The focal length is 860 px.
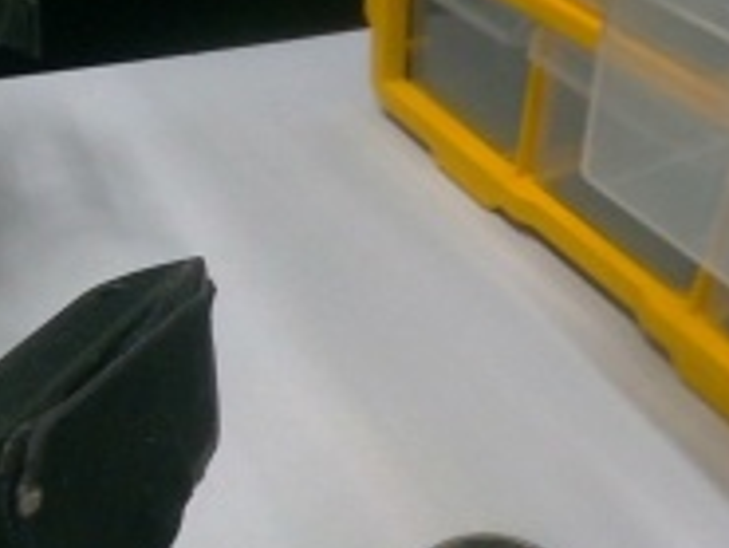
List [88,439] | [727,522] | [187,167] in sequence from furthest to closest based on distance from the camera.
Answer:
1. [187,167]
2. [727,522]
3. [88,439]

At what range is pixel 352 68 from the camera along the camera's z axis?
56.9cm

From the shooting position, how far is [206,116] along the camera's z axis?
51.2cm

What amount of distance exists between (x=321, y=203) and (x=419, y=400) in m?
0.144

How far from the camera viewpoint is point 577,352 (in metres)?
0.358

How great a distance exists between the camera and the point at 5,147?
18.73 inches

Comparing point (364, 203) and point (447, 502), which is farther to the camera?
point (364, 203)

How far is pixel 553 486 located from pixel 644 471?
0.036 meters

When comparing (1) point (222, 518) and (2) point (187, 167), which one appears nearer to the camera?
(1) point (222, 518)

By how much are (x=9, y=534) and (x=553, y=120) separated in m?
0.359

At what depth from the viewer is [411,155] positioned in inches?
19.12

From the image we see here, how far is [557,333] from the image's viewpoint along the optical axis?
0.369 meters

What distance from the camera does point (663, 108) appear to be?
21.5 centimetres

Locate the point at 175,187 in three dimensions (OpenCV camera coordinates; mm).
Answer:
(-93, -44, 452)

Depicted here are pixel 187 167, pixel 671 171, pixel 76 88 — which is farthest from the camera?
pixel 76 88

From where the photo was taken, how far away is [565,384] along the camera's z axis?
34.4 cm

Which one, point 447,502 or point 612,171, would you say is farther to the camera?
point 447,502

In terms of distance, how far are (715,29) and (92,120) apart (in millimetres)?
399

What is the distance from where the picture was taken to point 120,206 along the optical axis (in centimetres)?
43.8

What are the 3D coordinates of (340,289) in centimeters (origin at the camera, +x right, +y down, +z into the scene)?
(-0.9, 0.7, 39.0)

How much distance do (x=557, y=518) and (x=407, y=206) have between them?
0.198 m

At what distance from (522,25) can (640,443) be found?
19.2 cm

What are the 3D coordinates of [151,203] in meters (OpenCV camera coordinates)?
(-0.102, -0.035, 0.441)
